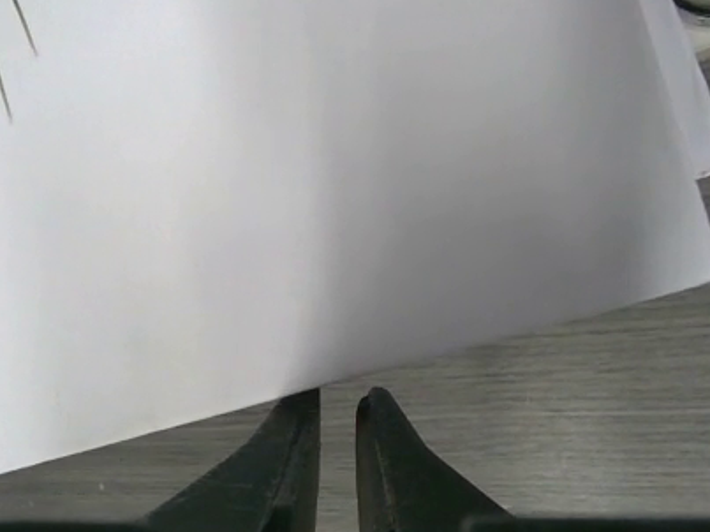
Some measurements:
What's the range from the camera to the surface at <409, 300>?
5.2 inches from the camera.
Could you work out the distance between the surface at <550, 43> and the surface at <310, 22>?
It comes to 1.6 inches.
Let me know the depth of the surface at <427, 133>.
Around 5.1 inches.
Find the distance between the surface at <310, 22> and the camera.
It's about 5.1 inches away.
